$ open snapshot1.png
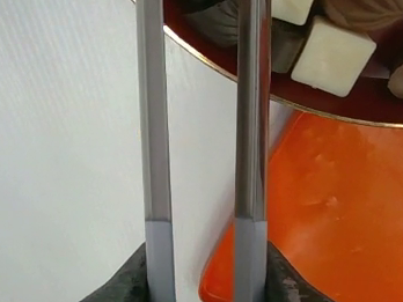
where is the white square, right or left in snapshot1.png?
Right
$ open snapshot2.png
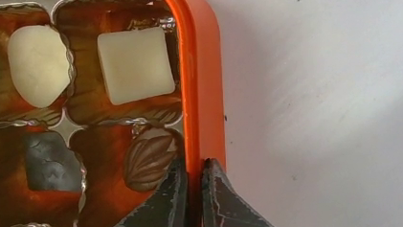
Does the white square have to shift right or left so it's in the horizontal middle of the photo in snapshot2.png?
Right
